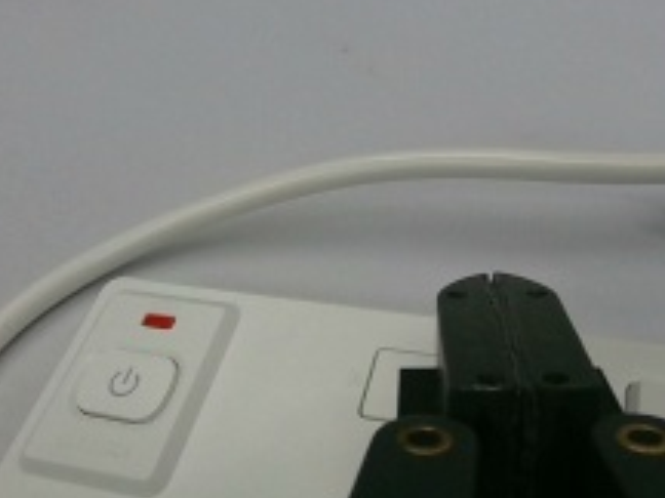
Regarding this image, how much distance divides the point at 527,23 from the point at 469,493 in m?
0.190

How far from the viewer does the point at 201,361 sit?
0.127 m

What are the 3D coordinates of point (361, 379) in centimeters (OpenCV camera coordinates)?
(0.5, 2.3, 11.9)

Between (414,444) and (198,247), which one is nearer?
(414,444)

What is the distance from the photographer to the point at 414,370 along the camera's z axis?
0.102 metres

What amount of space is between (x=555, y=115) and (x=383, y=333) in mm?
98

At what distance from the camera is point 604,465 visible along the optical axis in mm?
63

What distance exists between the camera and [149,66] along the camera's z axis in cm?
24.2

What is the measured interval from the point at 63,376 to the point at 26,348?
4.5cm

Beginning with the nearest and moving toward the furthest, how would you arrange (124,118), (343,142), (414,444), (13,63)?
(414,444), (343,142), (124,118), (13,63)

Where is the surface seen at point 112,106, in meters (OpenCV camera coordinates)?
(-0.069, -0.046, 0.231)

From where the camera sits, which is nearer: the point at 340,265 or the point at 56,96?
the point at 340,265

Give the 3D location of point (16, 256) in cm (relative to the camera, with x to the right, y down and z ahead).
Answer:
(-8.4, 0.3, 19.6)

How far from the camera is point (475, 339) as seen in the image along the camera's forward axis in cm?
8.5

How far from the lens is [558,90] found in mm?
192

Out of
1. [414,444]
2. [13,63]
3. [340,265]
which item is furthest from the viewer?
[13,63]

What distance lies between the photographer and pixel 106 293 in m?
0.145

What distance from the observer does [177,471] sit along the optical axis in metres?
0.117

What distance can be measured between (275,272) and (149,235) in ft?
0.105

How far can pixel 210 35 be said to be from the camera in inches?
9.70

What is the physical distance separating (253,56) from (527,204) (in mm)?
113

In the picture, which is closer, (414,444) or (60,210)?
(414,444)

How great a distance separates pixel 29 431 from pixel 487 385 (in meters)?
0.091
